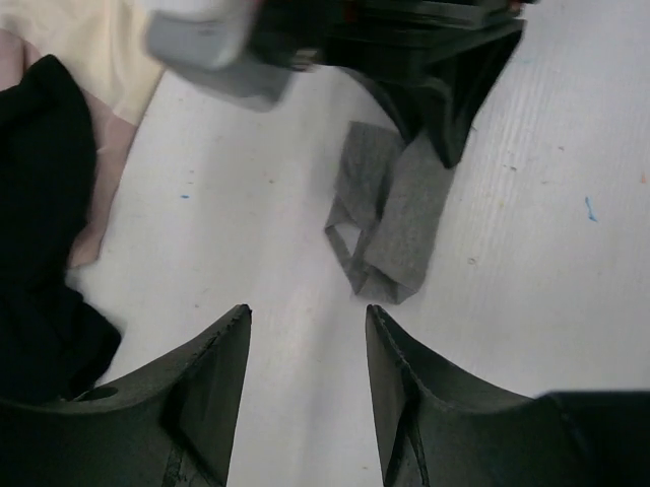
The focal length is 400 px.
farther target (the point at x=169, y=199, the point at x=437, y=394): the point at x=169, y=199
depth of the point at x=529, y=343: 0.250 m
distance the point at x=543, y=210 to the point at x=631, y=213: 0.052 m
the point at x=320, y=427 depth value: 0.265 m
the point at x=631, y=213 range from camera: 0.244 m
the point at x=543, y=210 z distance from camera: 0.250 m
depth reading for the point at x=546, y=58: 0.251 m
